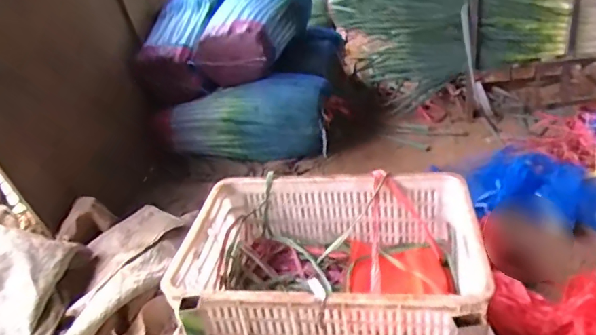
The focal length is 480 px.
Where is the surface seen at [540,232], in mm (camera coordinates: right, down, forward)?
(592, 160, 1172)

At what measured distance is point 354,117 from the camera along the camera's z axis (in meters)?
1.906

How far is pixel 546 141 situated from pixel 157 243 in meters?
1.205

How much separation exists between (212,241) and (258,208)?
14.0 centimetres

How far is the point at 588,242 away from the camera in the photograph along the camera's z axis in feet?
3.715

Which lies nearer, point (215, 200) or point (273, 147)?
point (215, 200)

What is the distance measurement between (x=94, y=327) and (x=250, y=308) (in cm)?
40.9

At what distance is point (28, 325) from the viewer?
984 millimetres

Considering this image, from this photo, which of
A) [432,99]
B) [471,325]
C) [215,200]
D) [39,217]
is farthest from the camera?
[432,99]

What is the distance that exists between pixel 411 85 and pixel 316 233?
1094mm

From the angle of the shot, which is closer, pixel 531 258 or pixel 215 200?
pixel 215 200

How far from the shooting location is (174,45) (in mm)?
1618

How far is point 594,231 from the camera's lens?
1150mm

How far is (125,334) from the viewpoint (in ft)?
3.352

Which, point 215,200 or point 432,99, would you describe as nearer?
point 215,200

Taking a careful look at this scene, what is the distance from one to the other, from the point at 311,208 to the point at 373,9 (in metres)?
0.944

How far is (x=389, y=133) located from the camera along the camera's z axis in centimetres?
159.8

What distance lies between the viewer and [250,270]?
1017mm

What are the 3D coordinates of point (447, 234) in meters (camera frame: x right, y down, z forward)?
(0.304, 0.138, 0.980)

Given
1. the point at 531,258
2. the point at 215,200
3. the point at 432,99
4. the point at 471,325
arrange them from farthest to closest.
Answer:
the point at 432,99
the point at 531,258
the point at 215,200
the point at 471,325

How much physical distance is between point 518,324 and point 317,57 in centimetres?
109.6

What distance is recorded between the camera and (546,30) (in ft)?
5.385

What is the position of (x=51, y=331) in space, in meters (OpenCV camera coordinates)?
(-0.519, 0.346, 1.011)
